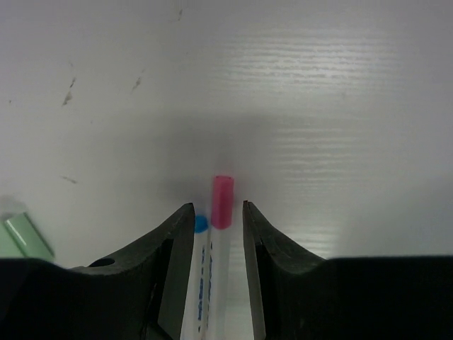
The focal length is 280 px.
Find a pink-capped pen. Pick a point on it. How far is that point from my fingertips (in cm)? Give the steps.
Where the fingertips would meet: at (218, 208), depth ≈ 14.9 cm
Pink-capped pen: at (223, 202), depth ≈ 17.0 cm
Ahead = object depth - fingertip depth = 17.0 - 14.9 = 2.1 cm
Right of the fingertips ≈ 0.2 cm
Down from the fingertips ≈ -0.1 cm
Total distance = √(ahead² + right² + down²) = √(2.1² + 0.2² + (-0.1)²) = 2.1 cm
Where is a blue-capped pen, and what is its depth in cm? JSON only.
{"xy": [199, 225], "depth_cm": 17.5}
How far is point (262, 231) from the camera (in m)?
0.101
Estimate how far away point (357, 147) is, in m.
0.160
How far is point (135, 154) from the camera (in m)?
0.170
